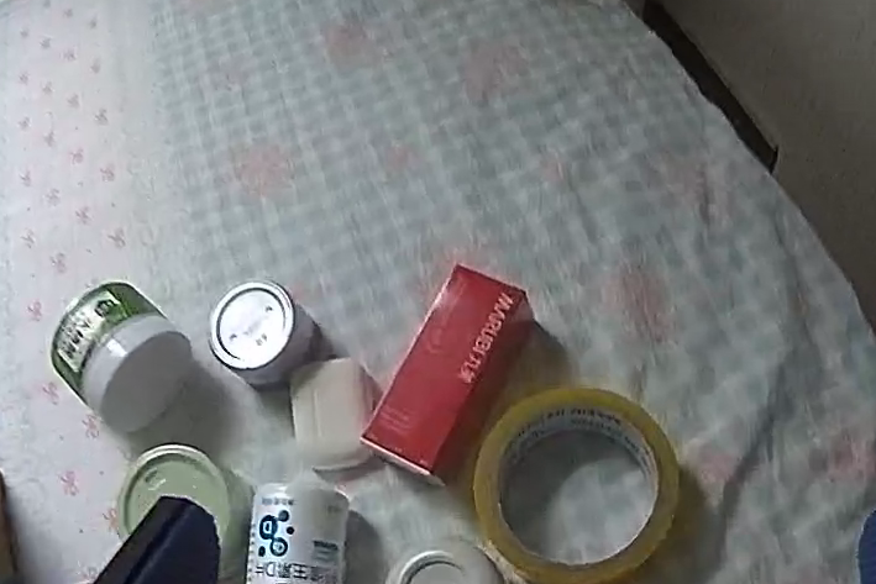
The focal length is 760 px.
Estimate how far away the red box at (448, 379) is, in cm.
37.6
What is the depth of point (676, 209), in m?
0.445
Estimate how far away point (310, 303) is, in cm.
42.4
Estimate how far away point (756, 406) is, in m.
0.384
